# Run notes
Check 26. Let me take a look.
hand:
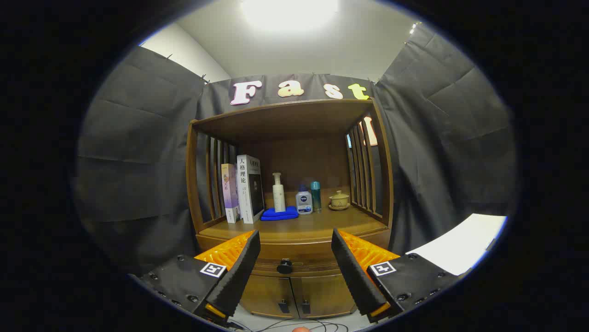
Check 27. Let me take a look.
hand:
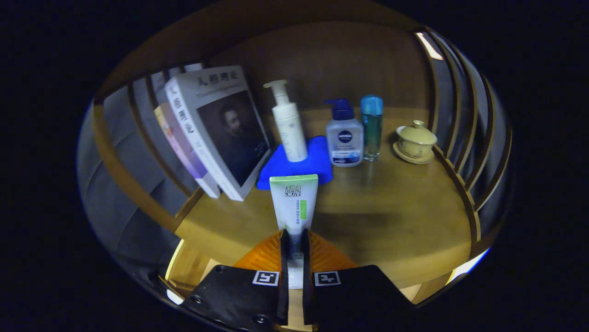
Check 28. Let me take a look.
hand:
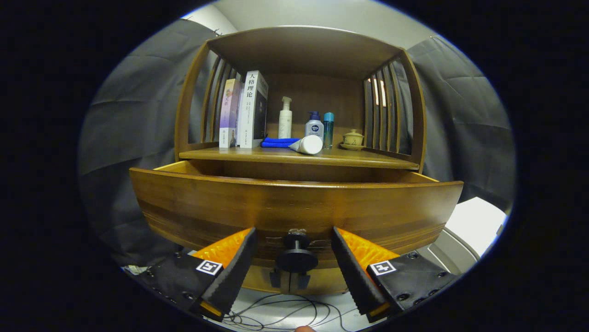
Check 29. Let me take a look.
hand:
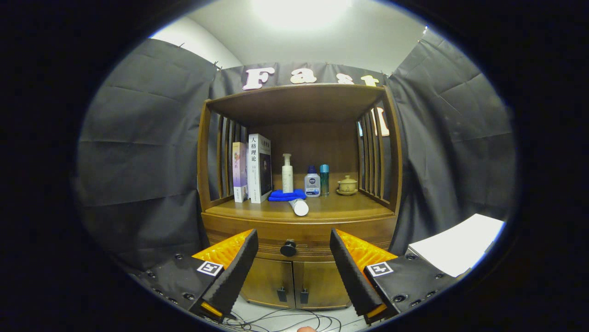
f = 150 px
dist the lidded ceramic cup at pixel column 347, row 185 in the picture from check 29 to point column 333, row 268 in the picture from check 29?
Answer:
roughly 36.4cm
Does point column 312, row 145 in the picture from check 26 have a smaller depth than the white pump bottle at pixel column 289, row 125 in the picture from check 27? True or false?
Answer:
false
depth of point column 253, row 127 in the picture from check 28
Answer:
roughly 38.9cm
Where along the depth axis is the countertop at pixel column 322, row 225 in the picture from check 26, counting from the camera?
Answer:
roughly 42.3cm
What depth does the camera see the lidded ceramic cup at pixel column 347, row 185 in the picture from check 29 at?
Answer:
roughly 57.9cm
